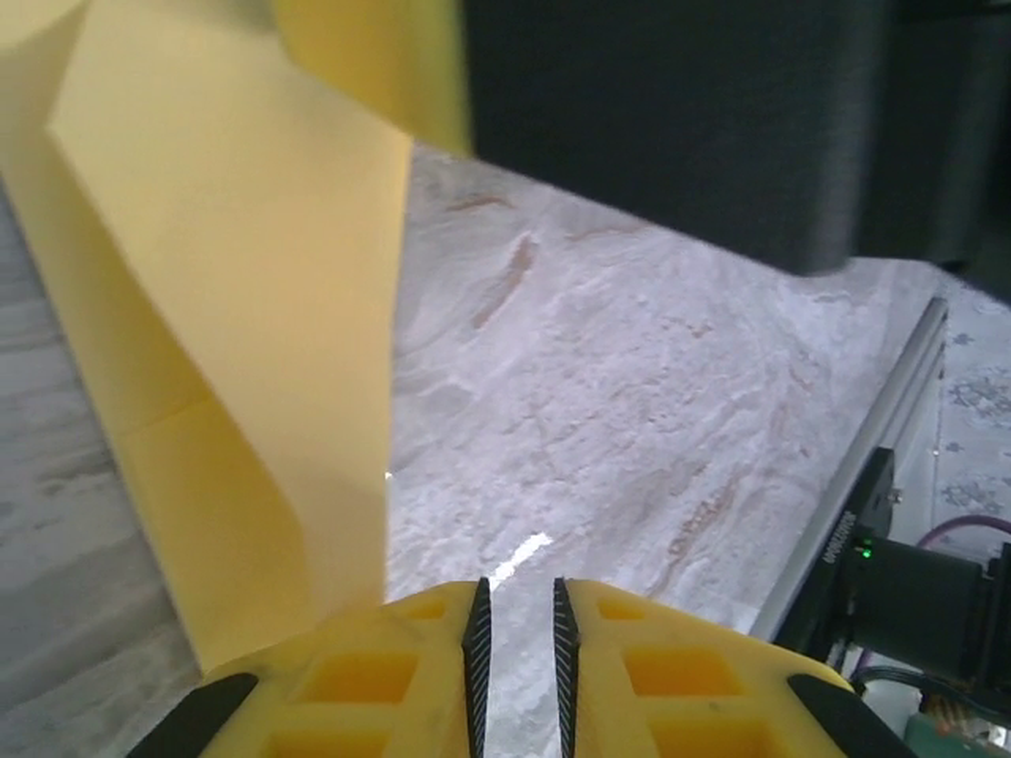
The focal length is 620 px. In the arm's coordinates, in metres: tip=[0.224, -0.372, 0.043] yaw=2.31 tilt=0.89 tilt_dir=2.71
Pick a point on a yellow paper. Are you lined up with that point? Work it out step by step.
Yellow paper: pixel (209, 201)
Going straight down, the gripper lands at: (394, 555)
Error right in the picture ~ -0.030 m
Error up in the picture ~ 0.060 m
Picture right, in the arm's axes = (cos(yaw), sin(yaw)) = (cos(2.31), sin(2.31)) = (-0.674, 0.739)
Picture up, in the arm's axes = (-sin(yaw), cos(yaw)) = (-0.739, -0.674)
Move = error right * picture right + error up * picture up = -0.030 * (-0.674, 0.739) + 0.060 * (-0.739, -0.674) = (-0.024, -0.063) m
Target = tip + move = (0.224, -0.372) + (-0.024, -0.063) = (0.200, -0.435) m
Distance to move = sqrt((-0.024)**2 + (-0.063)**2) = 0.067 m
Lined up (within 0.02 m)? 0.067 >= 0.02, so no
